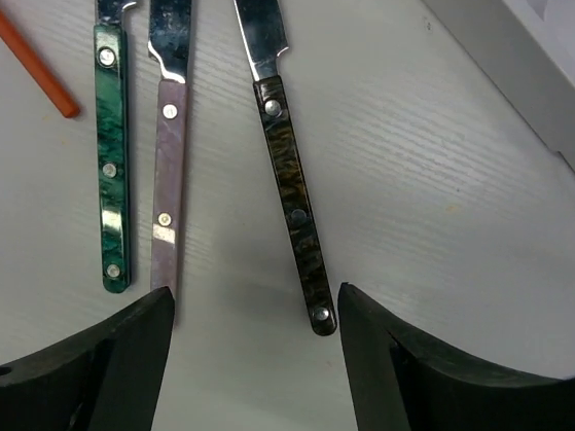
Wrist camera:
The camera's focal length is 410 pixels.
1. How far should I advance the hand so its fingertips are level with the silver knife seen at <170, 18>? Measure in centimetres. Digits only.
9.3
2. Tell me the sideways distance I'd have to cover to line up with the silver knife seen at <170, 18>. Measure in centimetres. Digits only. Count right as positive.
-3.4
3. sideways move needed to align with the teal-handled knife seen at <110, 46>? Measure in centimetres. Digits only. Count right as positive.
-5.9
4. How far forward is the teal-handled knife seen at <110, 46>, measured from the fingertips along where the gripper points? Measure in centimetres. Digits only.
8.6
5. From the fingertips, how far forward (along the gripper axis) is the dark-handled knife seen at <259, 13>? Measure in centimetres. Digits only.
9.1
